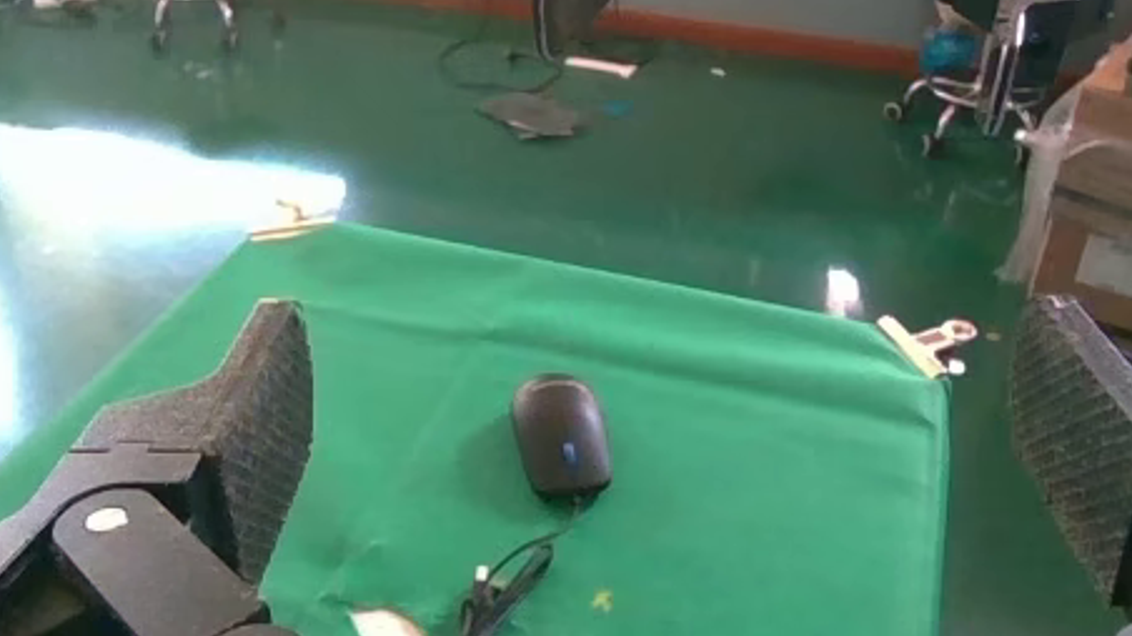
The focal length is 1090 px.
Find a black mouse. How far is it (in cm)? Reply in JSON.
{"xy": [559, 436], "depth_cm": 67.6}
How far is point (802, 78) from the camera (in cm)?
297.7
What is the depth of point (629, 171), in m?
2.50
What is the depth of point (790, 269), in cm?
218.0
